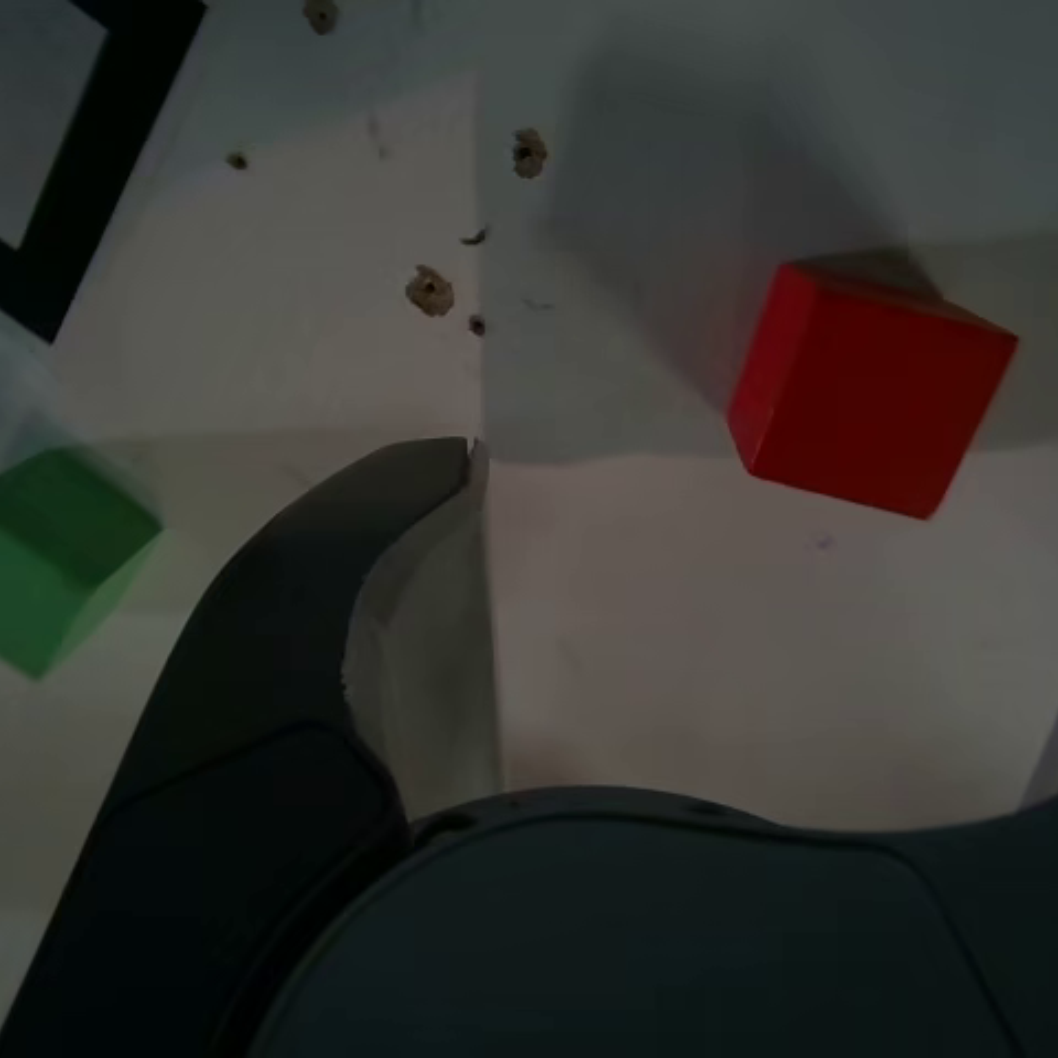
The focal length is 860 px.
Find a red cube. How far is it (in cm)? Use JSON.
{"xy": [869, 384], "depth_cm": 16.5}
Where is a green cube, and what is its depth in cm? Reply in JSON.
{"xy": [40, 552], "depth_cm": 21.8}
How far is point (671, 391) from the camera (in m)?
0.213
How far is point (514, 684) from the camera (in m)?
0.256
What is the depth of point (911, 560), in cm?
22.1
